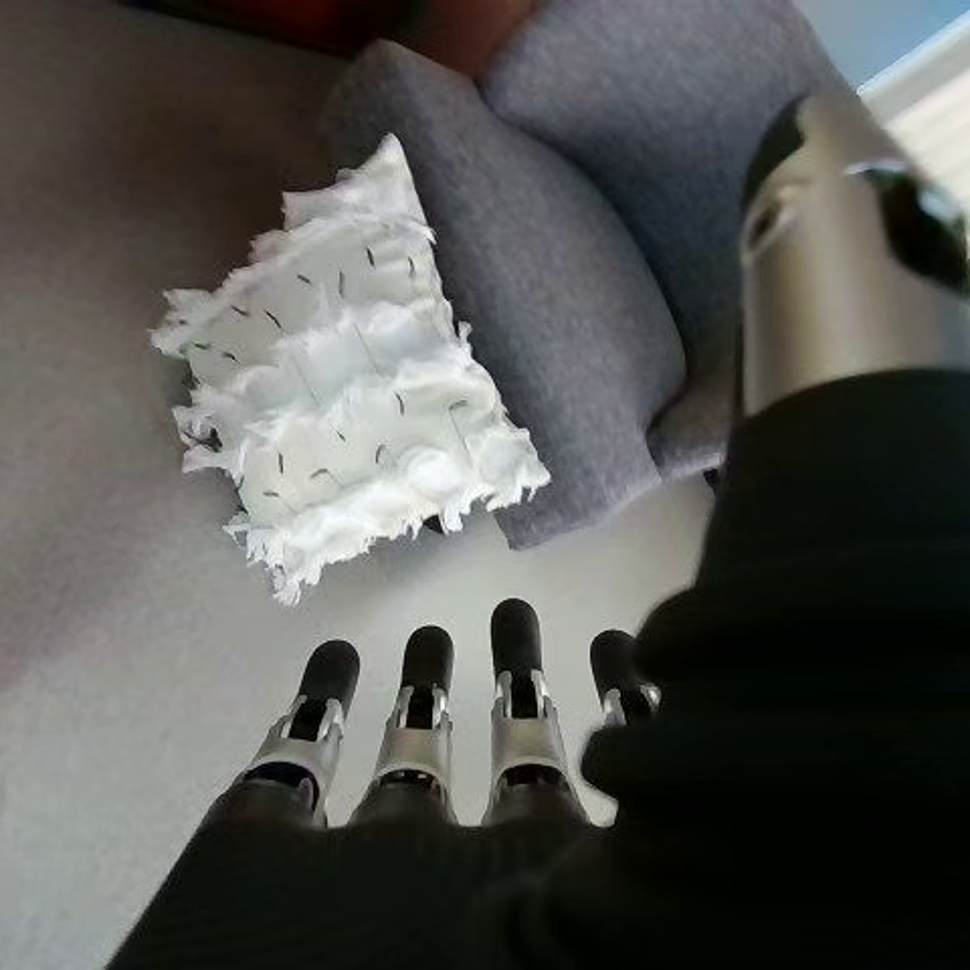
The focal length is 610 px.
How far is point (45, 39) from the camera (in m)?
0.837
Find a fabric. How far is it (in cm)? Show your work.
Pixel: (348, 413)
Opposite edges: (261, 237), (395, 536)
Apparent size = sqrt((395 - 261)^2 + (536 - 237)^2) = 328 px
True size: about 37.0 cm
Distance = focal length * true size / apparent size = 610 * 37.0 / 328 = 68.8 cm
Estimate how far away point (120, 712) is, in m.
0.628
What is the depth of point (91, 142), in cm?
83.4
